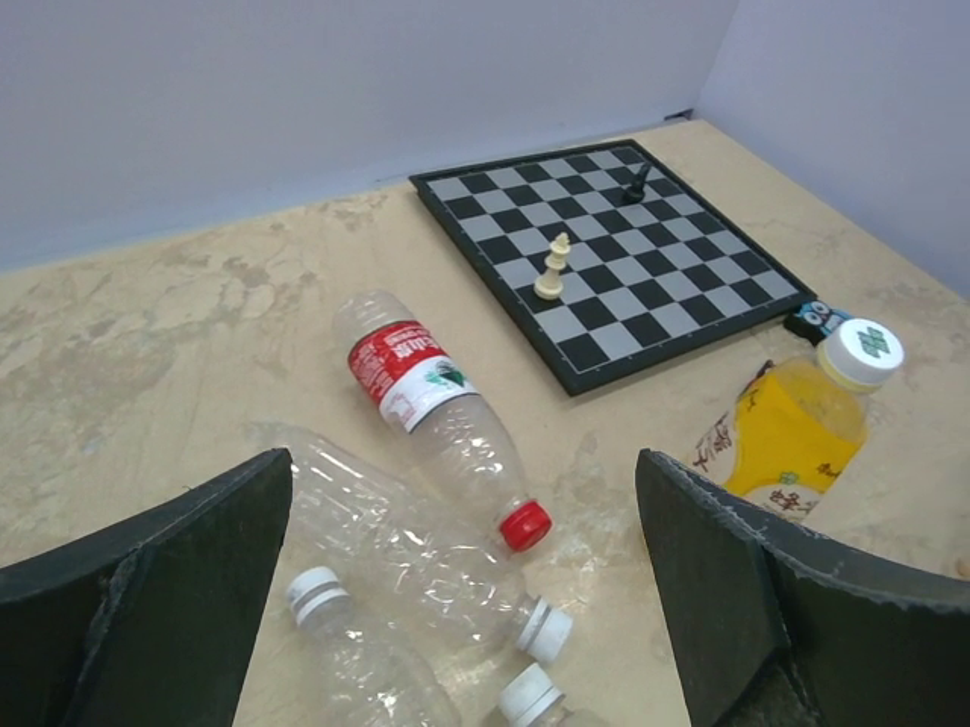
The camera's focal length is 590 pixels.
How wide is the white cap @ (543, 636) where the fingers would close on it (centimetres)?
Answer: Around 2.3 cm.
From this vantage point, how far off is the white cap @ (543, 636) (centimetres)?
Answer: Around 32.5 cm.
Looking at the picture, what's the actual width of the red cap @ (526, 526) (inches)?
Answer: Around 1.2 in.
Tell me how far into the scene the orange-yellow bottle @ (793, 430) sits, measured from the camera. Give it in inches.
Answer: Around 11.5 in.
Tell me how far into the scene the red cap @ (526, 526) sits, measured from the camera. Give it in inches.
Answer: Around 14.4 in.
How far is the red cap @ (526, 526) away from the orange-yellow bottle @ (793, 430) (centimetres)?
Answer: Around 16.3 cm.
